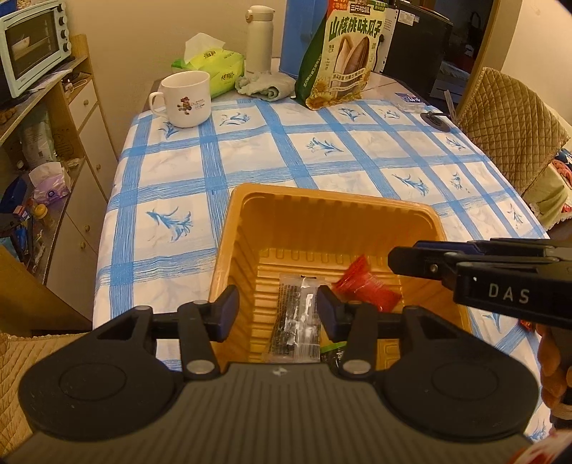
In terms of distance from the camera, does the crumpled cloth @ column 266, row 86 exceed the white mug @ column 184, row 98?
yep
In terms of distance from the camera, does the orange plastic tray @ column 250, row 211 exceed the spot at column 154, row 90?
nope
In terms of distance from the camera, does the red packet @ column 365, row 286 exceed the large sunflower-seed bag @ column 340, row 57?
nope
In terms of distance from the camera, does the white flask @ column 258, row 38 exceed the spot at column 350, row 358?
yep
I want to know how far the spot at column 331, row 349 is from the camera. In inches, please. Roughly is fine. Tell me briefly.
Measured from the camera, the spot at column 331, row 349 is 8in away.
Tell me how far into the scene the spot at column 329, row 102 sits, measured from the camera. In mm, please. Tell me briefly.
The spot at column 329, row 102 has a depth from the camera of 506mm.
